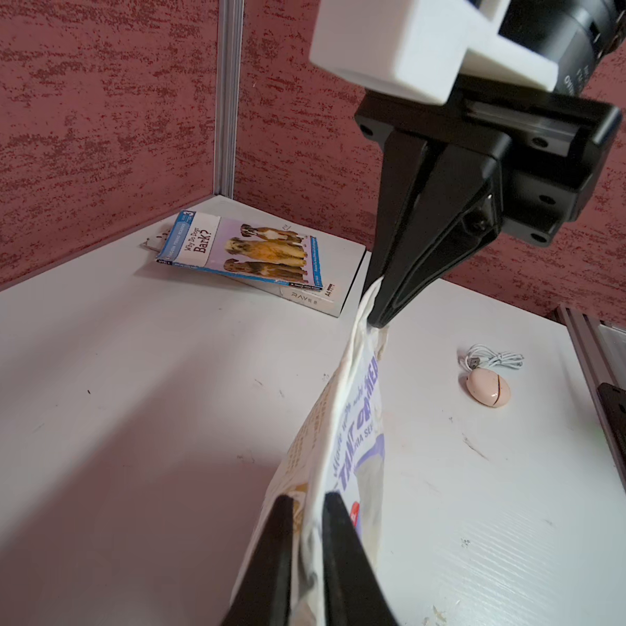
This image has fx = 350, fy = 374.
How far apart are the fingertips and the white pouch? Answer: About 1.4 centimeters from the white pouch.
